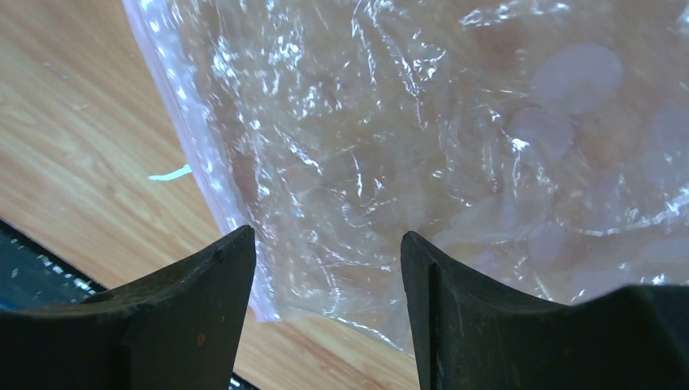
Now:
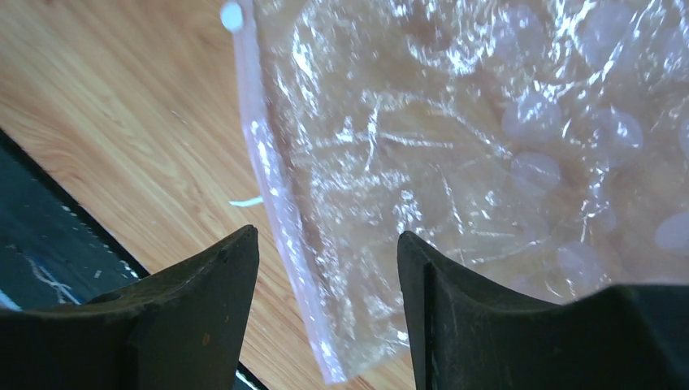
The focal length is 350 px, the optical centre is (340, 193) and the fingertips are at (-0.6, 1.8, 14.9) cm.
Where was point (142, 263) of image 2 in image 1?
[63, 257]
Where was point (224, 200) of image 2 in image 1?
[142, 175]
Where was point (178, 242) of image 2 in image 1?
[99, 230]
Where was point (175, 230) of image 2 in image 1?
[90, 215]
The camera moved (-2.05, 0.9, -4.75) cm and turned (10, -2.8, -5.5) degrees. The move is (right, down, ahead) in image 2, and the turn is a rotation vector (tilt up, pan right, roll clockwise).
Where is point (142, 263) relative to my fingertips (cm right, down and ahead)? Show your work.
In image 1: (63, 257)
Lens distortion: small
Without the rotation = (63, 257) rotated by (-10, 2.8, 5.5) degrees = (72, 292)
Shift in x = 72 - 142 = -70 px
Pixels from centre = 72 - 340 = -268 px
Depth = (focal length · move right - pixels from centre · move ahead) / shift = (350 · (-2.05) - (-268) · (-4.75)) / (-70) = (-717.5 - 1273) / (-70) = -1990.5 / (-70) = 28.4 cm
Right of the camera ≈ -16.3 cm
Down from the camera ≈ 5.8 cm
Offset = (right, down, depth) - fingertips = (-16.3, 5.8, 28.4) - (-0.6, 1.8, 14.9) = (-15.7, 4.0, 13.5) cm
Between the fingers? no
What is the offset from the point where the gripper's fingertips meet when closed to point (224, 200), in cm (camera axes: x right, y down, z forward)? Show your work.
In image 1: (142, 175)
Lens distortion: small
Without the rotation = (142, 175) rotated by (-10, 2.8, 5.5) degrees = (163, 218)
Shift in x = 163 - 224 = -61 px
Pixels from centre = 163 - 340 = -177 px
Depth = (focal length · move right - pixels from centre · move ahead) / shift = (350 · (-2.05) - (-177) · (-4.75)) / (-61) = (-717.5 - 840.75) / (-61) = -1558.25 / (-61) = 25.5 cm
Right of the camera = (x - centre x) · depth / focal length = (224 - 340) · 25.5 / 350 = -8.5 cm
Down from the camera = (y - centre y) · depth / focal length = (200 - 193) · 25.5 / 350 = 0.5 cm
Offset = (right, down, depth) - fingertips = (-8.5, 0.5, 25.5) - (-0.6, 1.8, 14.9) = (-7.9, -1.3, 10.6) cm
Between the fingers? no
